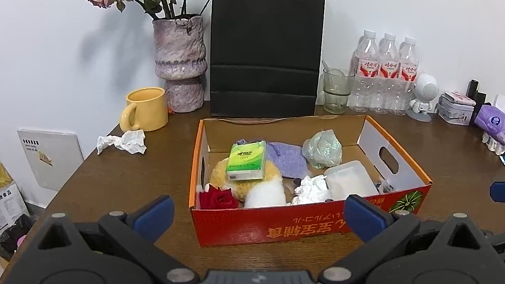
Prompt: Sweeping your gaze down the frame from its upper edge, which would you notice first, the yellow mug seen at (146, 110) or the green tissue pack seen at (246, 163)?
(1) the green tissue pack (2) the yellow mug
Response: 2

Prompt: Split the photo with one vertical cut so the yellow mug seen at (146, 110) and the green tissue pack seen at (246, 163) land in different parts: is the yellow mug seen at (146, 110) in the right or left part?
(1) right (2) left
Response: 2

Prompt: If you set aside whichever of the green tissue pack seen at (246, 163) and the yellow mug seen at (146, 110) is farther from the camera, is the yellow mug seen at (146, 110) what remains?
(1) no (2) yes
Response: 1

